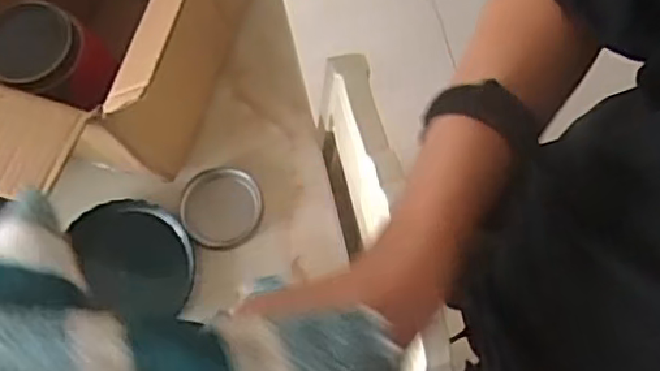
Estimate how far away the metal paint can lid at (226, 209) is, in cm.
73.7
